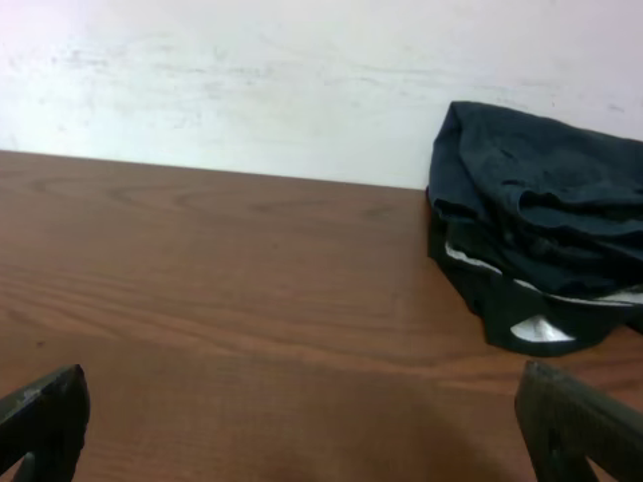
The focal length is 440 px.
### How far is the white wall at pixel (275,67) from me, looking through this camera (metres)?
Roughly 0.546 m from the viewpoint.

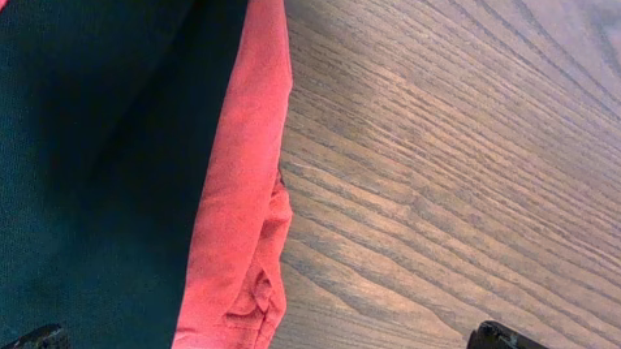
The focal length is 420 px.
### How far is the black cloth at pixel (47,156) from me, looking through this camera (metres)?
Roughly 0.154 m from the viewpoint.

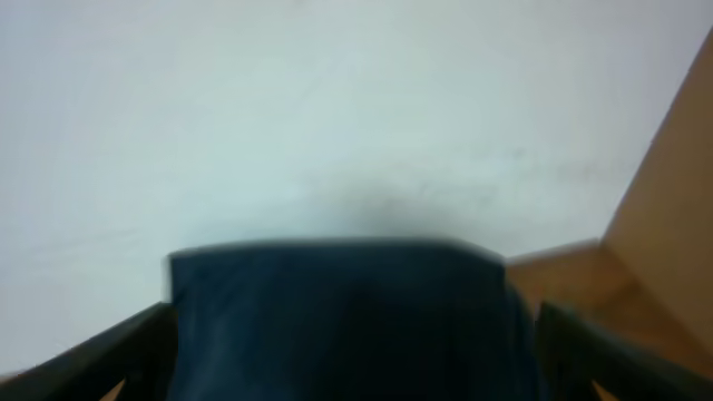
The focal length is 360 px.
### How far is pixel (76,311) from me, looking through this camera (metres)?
Roughly 0.317 m from the viewpoint.

